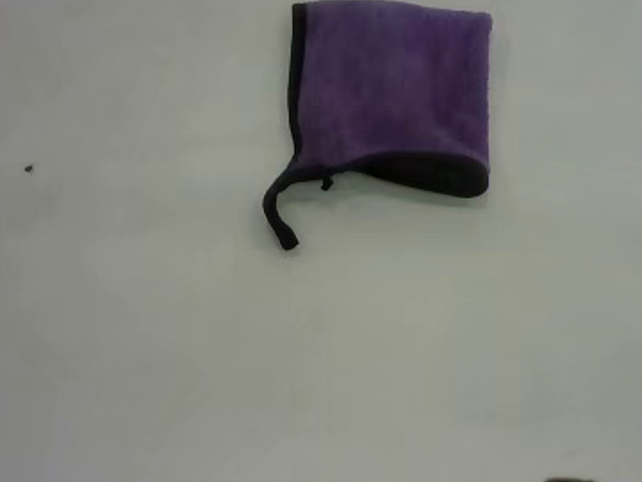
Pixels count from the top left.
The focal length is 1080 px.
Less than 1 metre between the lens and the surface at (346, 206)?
Yes.
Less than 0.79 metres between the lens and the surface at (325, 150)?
Yes.
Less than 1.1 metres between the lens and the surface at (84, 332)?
Yes.
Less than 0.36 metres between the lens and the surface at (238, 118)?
No.
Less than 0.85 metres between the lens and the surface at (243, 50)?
Yes.
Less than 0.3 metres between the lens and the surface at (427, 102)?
No.
